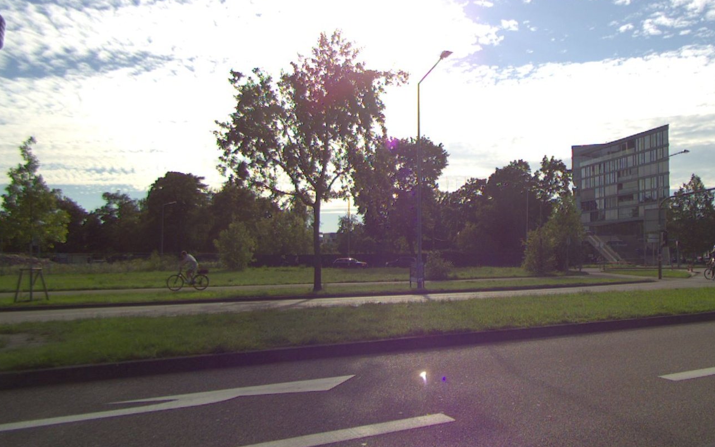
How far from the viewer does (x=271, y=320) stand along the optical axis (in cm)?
885

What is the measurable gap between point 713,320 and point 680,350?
3712mm

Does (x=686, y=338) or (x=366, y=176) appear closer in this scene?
(x=686, y=338)

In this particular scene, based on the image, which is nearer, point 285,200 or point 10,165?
point 10,165

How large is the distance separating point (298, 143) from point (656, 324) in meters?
17.8

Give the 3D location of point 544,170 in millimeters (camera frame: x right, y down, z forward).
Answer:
(26798, -7393, 76477)

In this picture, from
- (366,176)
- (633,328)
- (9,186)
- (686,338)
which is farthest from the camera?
(366,176)

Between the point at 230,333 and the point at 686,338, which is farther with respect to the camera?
the point at 686,338

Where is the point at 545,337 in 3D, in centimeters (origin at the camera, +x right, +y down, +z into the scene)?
(301, 176, 851)

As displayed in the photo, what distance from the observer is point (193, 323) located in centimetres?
860

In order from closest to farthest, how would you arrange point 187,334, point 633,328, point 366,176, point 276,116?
1. point 187,334
2. point 633,328
3. point 276,116
4. point 366,176

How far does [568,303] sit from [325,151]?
51.2ft

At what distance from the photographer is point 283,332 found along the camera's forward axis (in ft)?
25.3

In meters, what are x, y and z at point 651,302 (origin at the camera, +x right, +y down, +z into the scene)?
(6.19, 1.59, 10.95)

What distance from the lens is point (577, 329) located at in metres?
9.14

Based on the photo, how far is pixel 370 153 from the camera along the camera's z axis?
967 inches

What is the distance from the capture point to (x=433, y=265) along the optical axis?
33895 mm

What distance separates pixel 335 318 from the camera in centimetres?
885

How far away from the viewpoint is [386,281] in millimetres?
27303

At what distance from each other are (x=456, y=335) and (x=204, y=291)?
47.7 feet

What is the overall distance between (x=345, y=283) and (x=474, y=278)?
7.73 meters

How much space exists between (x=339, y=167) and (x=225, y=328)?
17226mm

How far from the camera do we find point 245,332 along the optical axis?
796 centimetres
